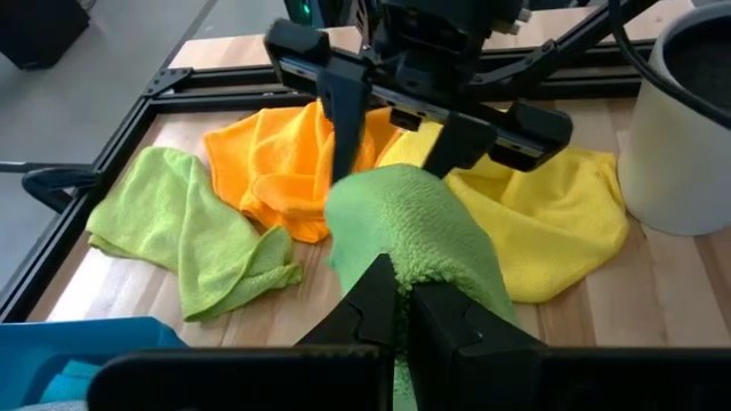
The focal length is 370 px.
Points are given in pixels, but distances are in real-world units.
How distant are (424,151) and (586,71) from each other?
23.0 cm

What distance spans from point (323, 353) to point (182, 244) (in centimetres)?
38.4

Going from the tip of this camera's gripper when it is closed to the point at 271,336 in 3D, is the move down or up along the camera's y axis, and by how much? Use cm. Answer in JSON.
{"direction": "down", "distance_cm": 9.4}

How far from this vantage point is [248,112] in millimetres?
501

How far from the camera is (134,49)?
2.366 metres

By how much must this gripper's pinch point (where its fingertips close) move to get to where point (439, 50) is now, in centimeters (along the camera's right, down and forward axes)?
(2.9, -10.6, 9.3)

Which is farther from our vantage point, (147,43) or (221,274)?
(147,43)

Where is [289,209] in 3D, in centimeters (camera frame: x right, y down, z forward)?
(-7.8, 0.1, 36.5)

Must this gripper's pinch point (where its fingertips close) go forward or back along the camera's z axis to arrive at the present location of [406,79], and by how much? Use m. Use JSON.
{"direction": "forward", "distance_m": 0.095}

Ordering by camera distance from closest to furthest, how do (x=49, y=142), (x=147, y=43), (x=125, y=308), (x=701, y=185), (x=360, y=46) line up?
(x=701, y=185)
(x=125, y=308)
(x=360, y=46)
(x=49, y=142)
(x=147, y=43)

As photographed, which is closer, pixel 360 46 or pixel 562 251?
pixel 562 251

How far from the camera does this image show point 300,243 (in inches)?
14.71

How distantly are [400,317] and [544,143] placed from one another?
0.164 metres

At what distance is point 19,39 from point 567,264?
3.214 metres

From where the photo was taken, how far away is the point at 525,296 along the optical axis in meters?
0.298

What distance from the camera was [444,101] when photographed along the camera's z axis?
20.5 centimetres

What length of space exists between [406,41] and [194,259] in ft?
0.947

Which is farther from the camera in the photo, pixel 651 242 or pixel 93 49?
pixel 93 49

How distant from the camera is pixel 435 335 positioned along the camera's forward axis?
2.69 inches

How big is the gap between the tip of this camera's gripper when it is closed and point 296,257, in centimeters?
27.1

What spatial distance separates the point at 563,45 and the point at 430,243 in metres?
0.363

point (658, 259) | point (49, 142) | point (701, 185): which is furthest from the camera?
point (49, 142)

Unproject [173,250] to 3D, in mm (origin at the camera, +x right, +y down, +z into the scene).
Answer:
(-202, 43, 381)

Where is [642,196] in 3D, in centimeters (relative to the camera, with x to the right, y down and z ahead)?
(22.8, -1.0, 30.5)

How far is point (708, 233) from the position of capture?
304 mm

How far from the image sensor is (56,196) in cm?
45.2

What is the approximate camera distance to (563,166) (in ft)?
1.169
